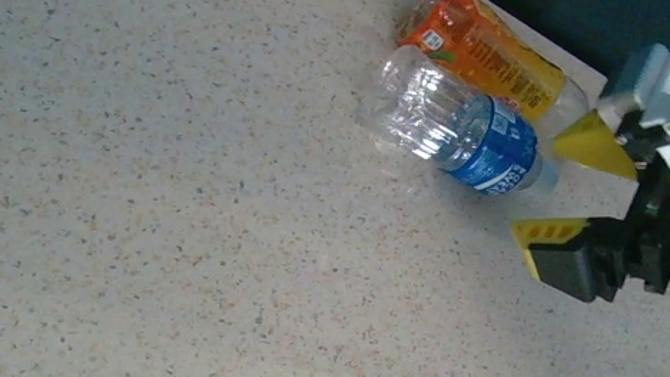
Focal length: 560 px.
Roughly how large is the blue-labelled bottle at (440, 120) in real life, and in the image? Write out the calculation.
Real span ~ 15.8 cm
Edge pixels: (372, 80), (553, 186)
Span in pixels = sqrt((553 - 372)**2 + (186 - 80)**2) = 210 px
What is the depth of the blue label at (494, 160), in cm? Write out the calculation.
Real span ~ 5.9 cm
Edge pixels: (478, 189), (520, 116)
Span in pixels = sqrt((520 - 478)**2 + (189 - 116)**2) = 84 px
Distance from the camera = focal length * real span / span in pixels = 560 * 5.9 / 84 = 39.3 cm
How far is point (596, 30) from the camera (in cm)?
56.2
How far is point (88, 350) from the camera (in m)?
0.276
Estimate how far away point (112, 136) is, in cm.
30.7
